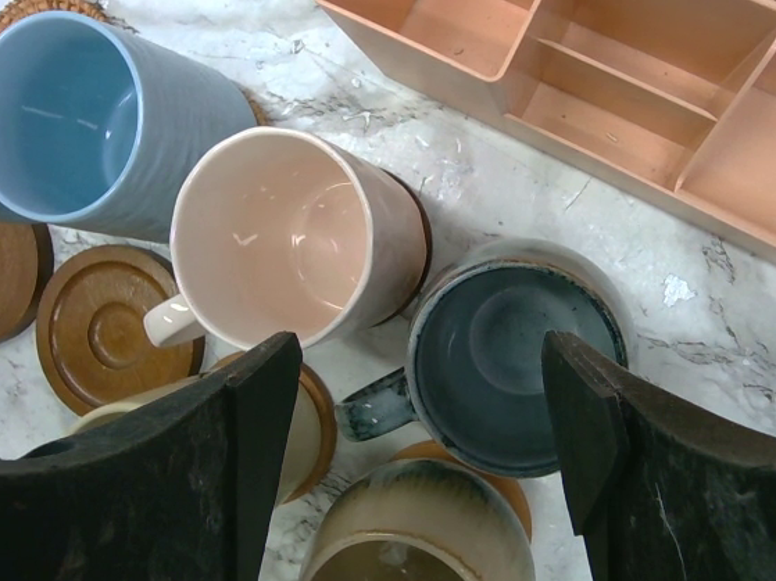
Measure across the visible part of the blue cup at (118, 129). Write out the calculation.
Actual size ≈ 8.7 cm
Opposite edges: (102, 231), (134, 34)
Apparent size = √((134 − 102)² + (231 − 34)²) = 200 px
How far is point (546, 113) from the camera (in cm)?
27.1
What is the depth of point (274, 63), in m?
0.309
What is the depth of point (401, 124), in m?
0.296
